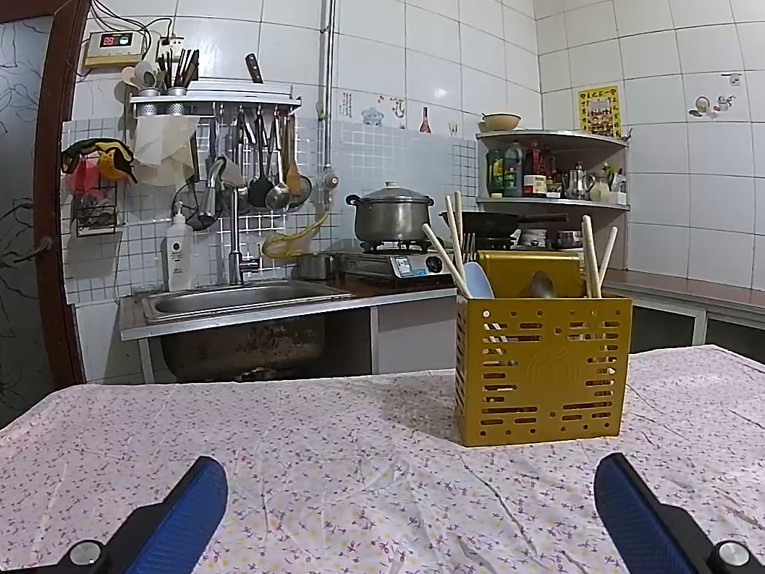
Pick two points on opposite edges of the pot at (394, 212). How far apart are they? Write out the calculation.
Real span ≈ 22.8 cm
Edge pixels: (355, 214), (427, 210)
Span in pixels = √((427 − 355)² + (214 − 210)²) = 72 px
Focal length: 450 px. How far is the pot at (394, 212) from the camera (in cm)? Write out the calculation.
Distance from the camera = focal length × real span ÷ span in pixels = 450 × 22.8 ÷ 72 = 142.5 cm
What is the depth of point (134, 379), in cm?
129.6
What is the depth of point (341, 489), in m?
0.311
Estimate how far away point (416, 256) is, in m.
1.278
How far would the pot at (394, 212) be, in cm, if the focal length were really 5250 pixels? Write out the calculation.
Distance from the camera = focal length × real span ÷ span in pixels = 5250 × 22.8 ÷ 72 = 1662.5 cm
